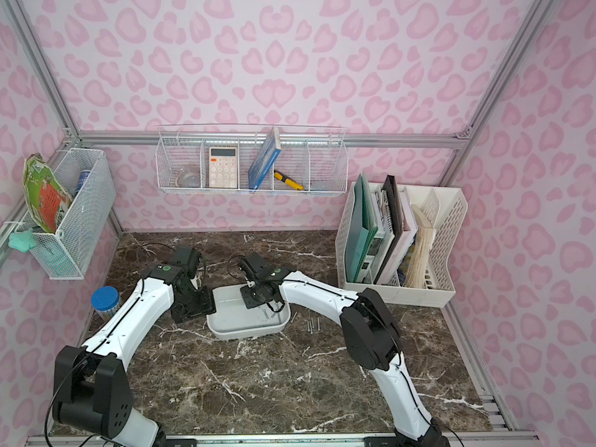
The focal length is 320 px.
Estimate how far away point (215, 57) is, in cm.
82.7
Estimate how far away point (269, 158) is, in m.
0.884
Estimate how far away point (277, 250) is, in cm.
116.8
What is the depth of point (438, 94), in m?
0.892
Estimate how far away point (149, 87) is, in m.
0.875
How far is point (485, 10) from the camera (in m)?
0.746
